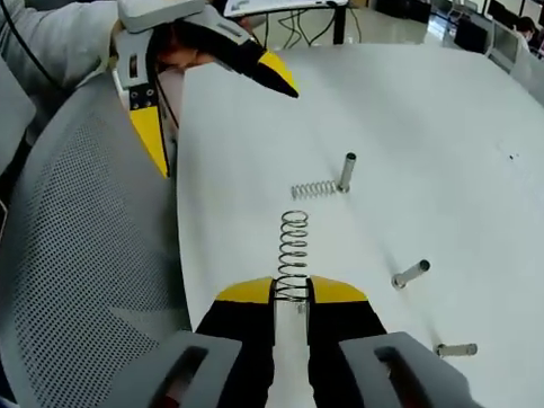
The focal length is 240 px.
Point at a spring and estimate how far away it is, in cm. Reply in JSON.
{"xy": [317, 189], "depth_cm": 28.7}
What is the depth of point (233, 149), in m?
0.336
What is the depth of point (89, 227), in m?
0.172
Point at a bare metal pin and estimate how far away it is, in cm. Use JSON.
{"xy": [439, 348], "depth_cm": 15.5}
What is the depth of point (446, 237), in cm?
23.5
